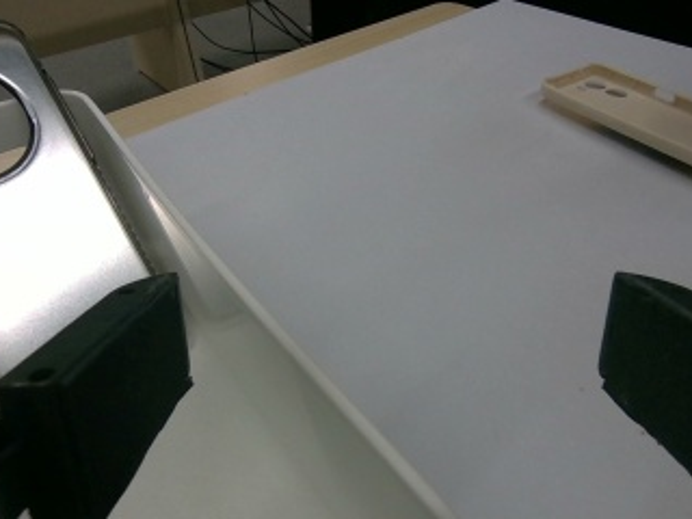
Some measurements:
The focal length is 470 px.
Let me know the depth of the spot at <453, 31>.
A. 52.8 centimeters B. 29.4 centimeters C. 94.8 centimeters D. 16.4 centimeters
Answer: A
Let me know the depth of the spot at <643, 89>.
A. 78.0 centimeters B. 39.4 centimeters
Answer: B
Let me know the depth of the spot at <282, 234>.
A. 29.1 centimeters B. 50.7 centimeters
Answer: A
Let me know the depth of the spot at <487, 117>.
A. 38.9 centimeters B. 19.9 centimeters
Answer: A
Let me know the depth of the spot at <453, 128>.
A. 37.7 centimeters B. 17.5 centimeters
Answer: A
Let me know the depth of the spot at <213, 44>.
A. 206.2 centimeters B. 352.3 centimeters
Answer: A
